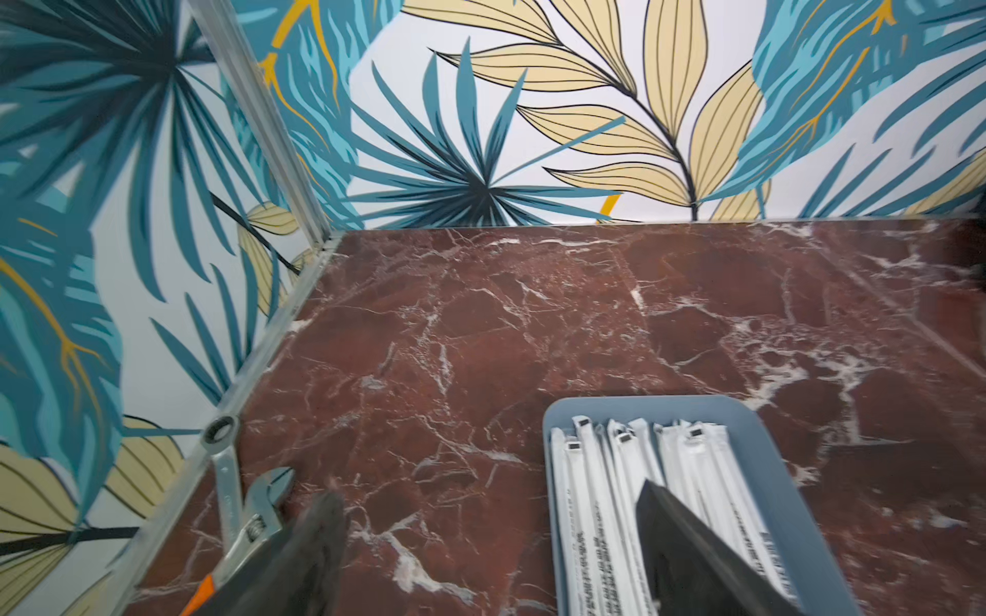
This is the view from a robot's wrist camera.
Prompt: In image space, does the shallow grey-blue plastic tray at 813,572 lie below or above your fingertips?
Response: below

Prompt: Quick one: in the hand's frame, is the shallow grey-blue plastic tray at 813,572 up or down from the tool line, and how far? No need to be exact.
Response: down 17 centimetres

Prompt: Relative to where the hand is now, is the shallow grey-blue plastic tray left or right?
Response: right

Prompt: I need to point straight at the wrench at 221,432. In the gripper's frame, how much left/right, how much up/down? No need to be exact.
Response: left 28 centimetres and down 19 centimetres

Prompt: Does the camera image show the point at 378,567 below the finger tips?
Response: yes

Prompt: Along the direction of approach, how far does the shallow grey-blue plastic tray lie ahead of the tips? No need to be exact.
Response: 7 centimetres

